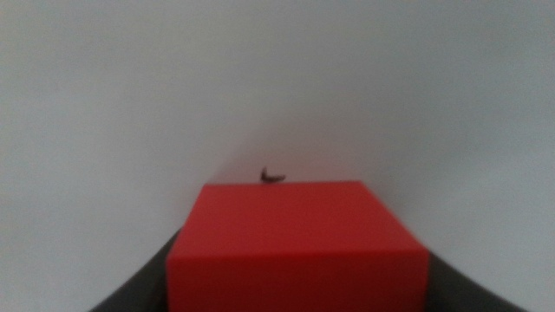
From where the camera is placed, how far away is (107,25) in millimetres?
118

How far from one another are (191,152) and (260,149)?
0.022 metres

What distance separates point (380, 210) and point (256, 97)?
0.051 metres

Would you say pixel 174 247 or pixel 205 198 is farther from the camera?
pixel 205 198

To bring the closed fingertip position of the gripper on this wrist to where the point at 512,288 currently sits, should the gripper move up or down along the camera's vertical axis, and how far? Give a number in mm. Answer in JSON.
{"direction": "down", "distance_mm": 19}

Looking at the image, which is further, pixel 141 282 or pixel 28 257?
pixel 28 257

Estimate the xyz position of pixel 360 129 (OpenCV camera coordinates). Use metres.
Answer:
(0.026, -0.009, 0.129)

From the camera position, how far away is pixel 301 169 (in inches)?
5.14

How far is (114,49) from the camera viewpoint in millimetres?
120

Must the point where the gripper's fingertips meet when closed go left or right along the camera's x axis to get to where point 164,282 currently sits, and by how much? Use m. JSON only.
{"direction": "left", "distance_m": 0.029}

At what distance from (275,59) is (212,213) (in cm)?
5.2

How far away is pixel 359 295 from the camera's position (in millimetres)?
85

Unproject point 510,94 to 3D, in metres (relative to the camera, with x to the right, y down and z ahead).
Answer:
(0.076, -0.021, 0.130)

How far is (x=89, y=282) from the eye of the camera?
132mm

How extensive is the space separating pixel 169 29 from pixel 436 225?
10.9cm

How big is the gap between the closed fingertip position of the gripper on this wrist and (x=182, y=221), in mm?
39

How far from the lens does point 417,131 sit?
0.131 meters

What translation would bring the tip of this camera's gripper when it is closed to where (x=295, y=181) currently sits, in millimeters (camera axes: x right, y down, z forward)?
(1, -21, 12)

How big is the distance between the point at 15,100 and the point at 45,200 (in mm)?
33

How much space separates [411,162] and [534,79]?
0.048m

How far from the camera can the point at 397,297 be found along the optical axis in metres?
0.087

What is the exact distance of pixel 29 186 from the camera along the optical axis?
0.411ft

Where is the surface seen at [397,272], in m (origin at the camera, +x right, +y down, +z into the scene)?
(0.026, 0.025, 0.087)

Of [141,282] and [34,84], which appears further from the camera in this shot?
[34,84]

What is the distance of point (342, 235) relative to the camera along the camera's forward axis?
9.3 cm
